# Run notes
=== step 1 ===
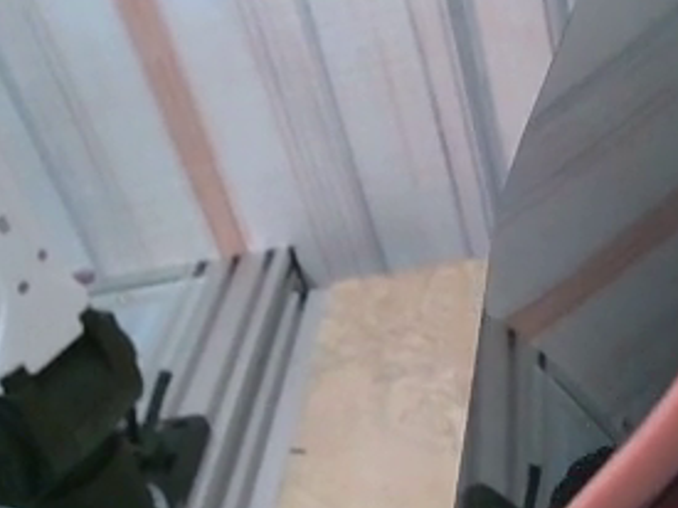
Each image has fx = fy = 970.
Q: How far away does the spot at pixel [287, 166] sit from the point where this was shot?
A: Around 78.7 cm.
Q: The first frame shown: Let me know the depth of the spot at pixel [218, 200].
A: The depth is 81.3 cm.
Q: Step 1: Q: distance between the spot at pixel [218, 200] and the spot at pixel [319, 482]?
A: Best guess: 31.8 cm.
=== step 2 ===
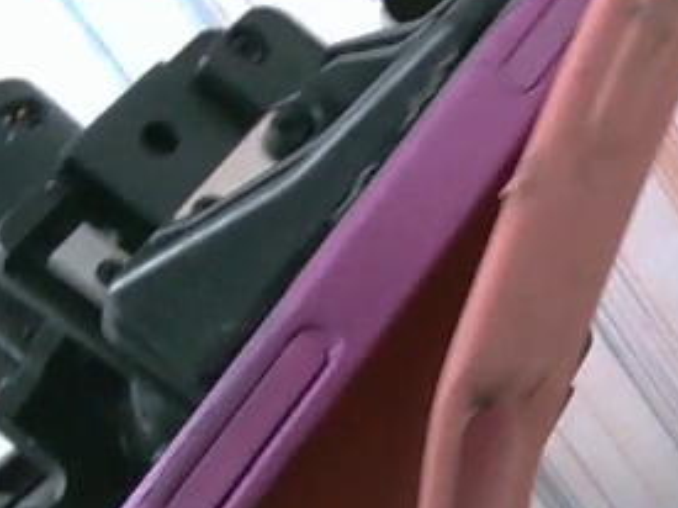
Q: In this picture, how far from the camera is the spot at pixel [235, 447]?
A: Maybe 8.6 cm.
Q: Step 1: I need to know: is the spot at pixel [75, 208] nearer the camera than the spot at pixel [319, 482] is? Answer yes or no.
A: no
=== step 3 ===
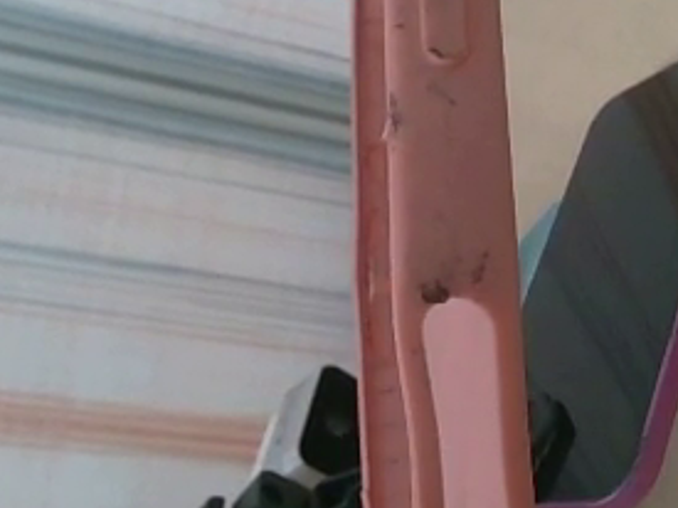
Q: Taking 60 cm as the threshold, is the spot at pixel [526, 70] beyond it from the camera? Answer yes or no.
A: no
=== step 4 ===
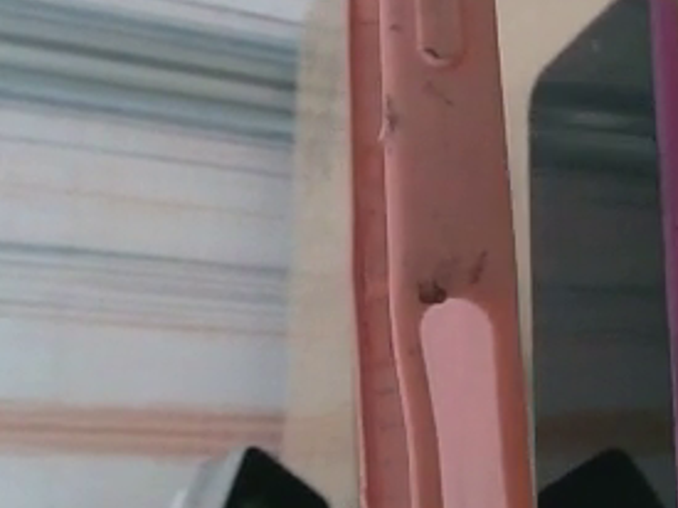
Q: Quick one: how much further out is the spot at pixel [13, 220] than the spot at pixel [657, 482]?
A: Around 47.5 cm, I think.
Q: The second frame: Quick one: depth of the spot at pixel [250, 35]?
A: Roughly 18.4 cm.
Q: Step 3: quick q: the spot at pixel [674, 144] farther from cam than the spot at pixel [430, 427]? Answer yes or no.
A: yes
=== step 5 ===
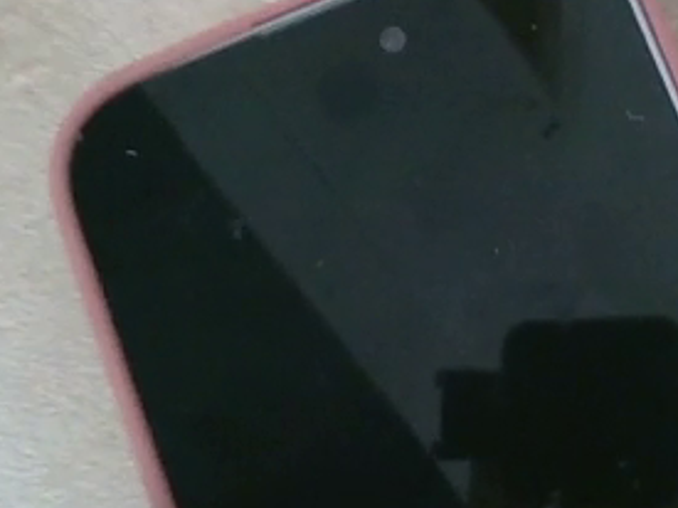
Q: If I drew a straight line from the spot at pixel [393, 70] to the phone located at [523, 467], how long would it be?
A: ~4.8 cm
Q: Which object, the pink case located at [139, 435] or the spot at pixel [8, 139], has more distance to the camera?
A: Looks like the spot at pixel [8, 139].
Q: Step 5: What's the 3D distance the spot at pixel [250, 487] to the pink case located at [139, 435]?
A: ~1.4 cm
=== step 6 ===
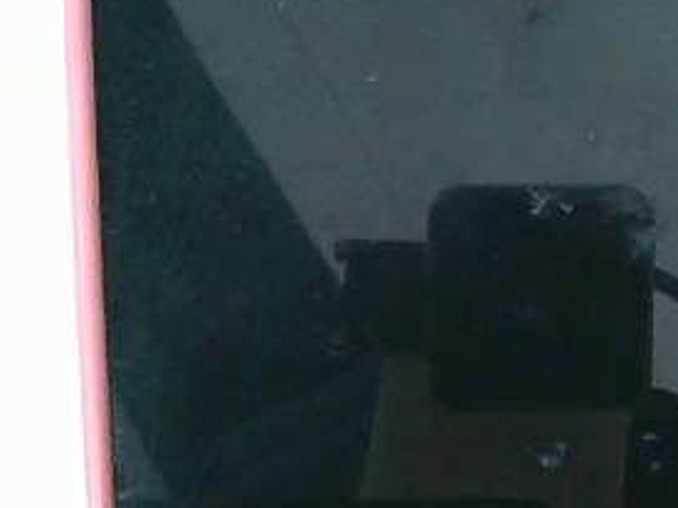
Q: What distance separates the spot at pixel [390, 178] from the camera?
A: It's 8.9 cm away.
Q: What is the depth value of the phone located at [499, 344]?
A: Estimated at 8.6 cm.
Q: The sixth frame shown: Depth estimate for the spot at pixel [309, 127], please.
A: The camera is 9.0 cm from the spot at pixel [309, 127].
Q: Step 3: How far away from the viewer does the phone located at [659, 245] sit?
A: 24.1 cm from the camera.
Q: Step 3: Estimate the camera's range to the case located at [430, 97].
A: Depth: 7.9 cm.
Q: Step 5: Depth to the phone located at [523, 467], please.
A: The phone located at [523, 467] sits about 10.5 cm away.
